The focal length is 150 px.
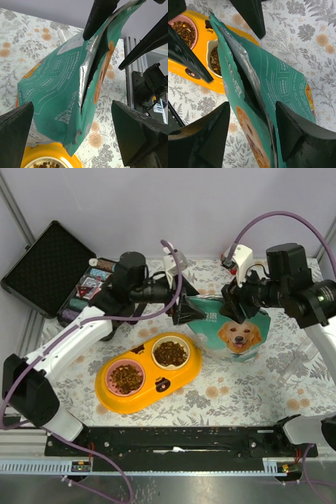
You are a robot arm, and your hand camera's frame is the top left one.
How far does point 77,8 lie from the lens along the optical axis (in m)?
0.646

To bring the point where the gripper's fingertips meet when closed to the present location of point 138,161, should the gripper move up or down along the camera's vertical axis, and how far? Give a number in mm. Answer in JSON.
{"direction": "down", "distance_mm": 23}

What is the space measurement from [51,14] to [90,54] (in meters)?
0.630

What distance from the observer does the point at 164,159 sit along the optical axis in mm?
63

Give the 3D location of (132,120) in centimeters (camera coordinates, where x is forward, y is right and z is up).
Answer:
(9.7, 3.0, -2.3)

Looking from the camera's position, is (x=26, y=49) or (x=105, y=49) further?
(x=26, y=49)

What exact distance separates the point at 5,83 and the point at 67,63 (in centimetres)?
33.8

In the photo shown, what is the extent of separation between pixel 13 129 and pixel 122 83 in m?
0.532

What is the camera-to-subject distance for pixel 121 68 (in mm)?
155

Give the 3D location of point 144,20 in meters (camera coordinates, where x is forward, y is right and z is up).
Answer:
(0.680, 0.264, 0.279)

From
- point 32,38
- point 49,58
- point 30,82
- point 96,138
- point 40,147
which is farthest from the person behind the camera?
point 32,38

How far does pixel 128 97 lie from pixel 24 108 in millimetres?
495

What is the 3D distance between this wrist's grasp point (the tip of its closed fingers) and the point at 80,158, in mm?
324

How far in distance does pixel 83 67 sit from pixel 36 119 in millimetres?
90

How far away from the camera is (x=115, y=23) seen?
151 mm

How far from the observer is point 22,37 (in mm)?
587

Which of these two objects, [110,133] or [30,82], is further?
[110,133]

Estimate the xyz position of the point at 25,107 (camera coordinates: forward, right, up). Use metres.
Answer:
(0.119, -0.048, -0.019)

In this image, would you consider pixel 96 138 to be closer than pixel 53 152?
No

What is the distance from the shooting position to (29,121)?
128mm

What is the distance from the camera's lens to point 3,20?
61.0 cm

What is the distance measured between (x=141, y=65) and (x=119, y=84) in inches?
6.35

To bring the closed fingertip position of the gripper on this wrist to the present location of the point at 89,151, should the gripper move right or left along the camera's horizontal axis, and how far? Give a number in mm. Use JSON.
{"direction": "right", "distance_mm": 27}

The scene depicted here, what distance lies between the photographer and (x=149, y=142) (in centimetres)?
7.3

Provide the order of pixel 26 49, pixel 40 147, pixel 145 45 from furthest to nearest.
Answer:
1. pixel 26 49
2. pixel 40 147
3. pixel 145 45

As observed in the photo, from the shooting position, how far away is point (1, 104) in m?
0.432

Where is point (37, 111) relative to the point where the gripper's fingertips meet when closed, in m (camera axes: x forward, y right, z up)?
(0.028, -0.044, -0.013)
